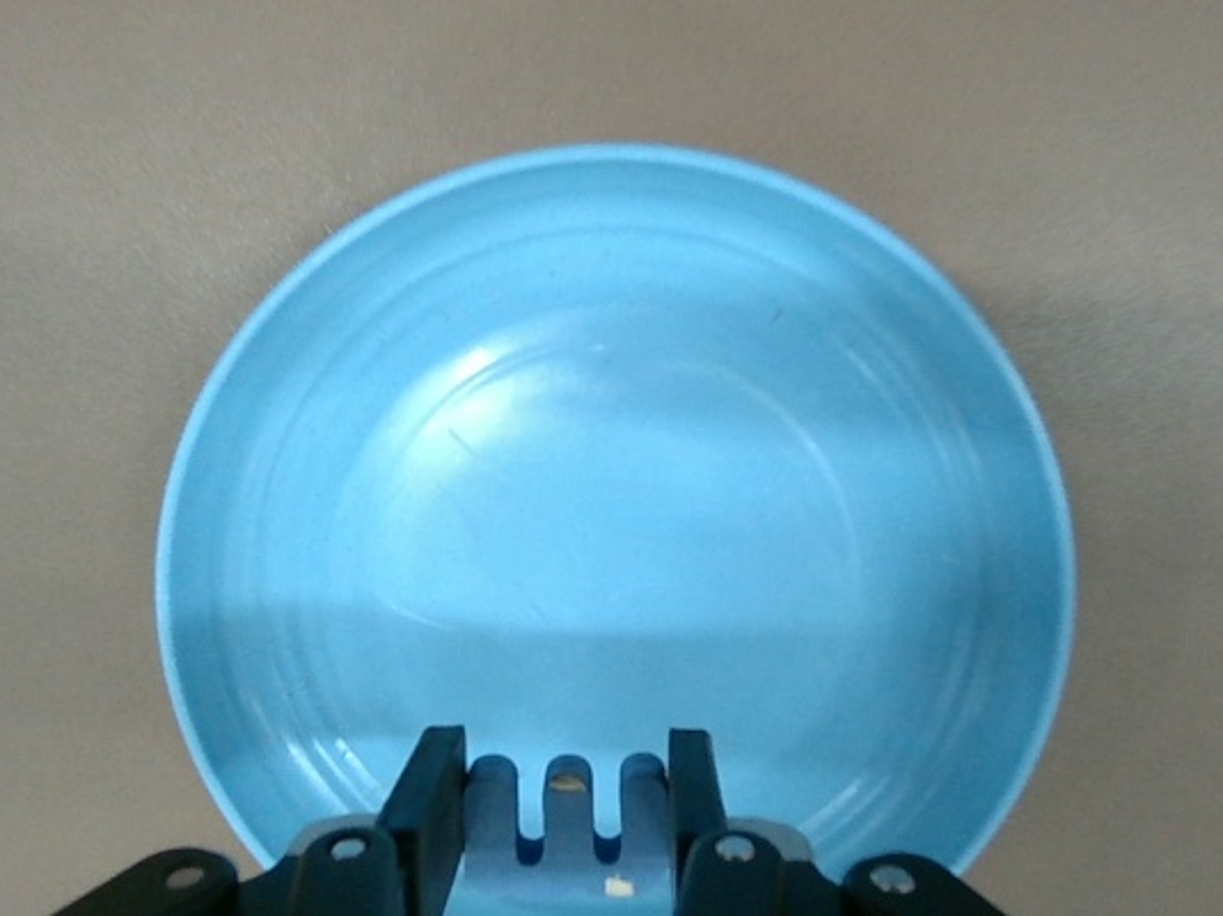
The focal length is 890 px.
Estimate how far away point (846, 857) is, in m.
0.212
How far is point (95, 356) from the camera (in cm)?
20.7
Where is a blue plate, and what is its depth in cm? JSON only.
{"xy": [614, 443], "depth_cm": 20.7}
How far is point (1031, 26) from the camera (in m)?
0.196
